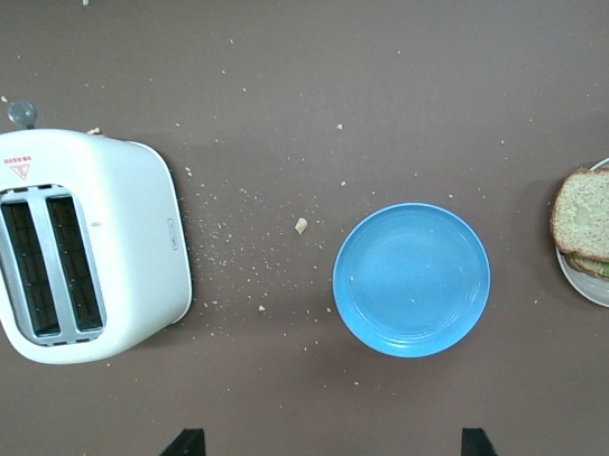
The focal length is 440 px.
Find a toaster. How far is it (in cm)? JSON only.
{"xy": [95, 262], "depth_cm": 39.5}
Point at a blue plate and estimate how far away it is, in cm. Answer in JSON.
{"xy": [412, 275], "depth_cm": 56.2}
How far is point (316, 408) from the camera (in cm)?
59.9
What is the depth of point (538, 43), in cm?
52.0
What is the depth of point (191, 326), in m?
0.58
